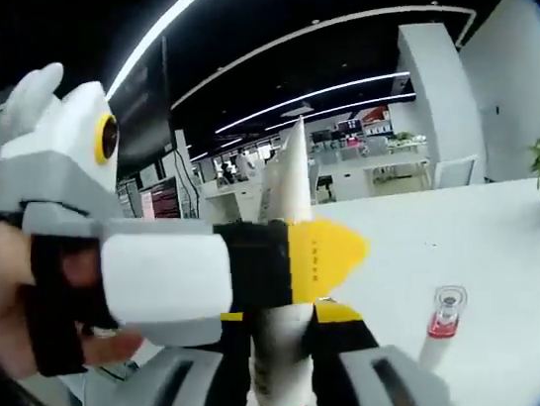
Say the depth of the spot at 264,144. Report lengths in m. A rough figure will do. Digits only. -> 5.0
From the viewpoint of this shot, is the spot at 428,243 under 0.9 metres away? (yes/no) -> yes
Depth-wise, which is further back, the spot at 406,304 or the spot at 220,189? -> spot at 220,189
depth of the spot at 431,141
Report lengths in m. A rough figure will do. Digits only. -> 2.0
